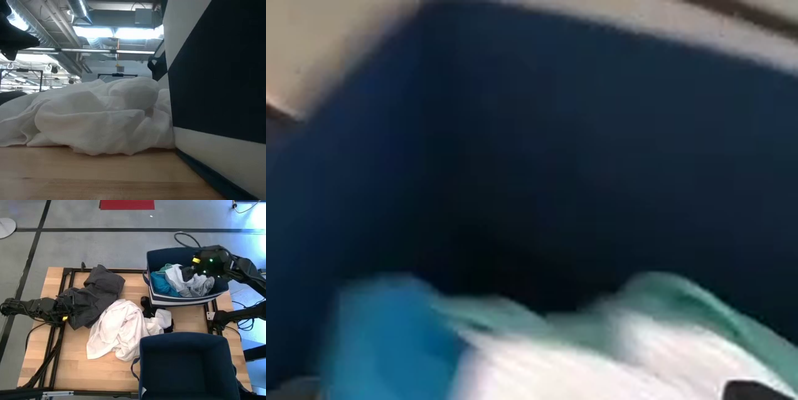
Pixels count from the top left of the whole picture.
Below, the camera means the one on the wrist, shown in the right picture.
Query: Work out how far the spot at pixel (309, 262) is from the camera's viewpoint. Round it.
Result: ~13 in
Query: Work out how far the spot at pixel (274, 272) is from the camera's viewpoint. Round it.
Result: ~12 in
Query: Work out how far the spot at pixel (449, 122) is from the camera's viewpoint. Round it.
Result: ~14 in
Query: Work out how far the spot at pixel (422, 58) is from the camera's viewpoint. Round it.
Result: ~13 in
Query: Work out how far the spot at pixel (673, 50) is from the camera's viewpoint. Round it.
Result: ~12 in
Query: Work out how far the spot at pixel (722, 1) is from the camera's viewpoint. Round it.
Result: ~76 in
